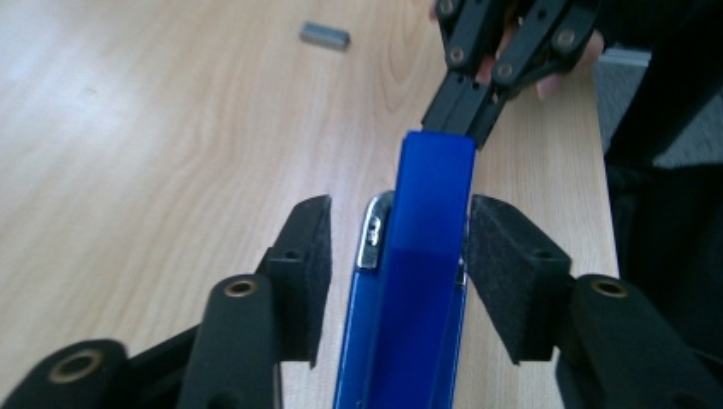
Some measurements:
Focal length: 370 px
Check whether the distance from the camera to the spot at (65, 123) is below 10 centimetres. no
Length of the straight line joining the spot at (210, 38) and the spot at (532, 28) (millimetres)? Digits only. 242
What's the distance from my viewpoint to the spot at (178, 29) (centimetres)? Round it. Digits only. 29
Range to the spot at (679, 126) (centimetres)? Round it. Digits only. 41
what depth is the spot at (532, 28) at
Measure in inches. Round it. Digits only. 5
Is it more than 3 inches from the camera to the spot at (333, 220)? yes
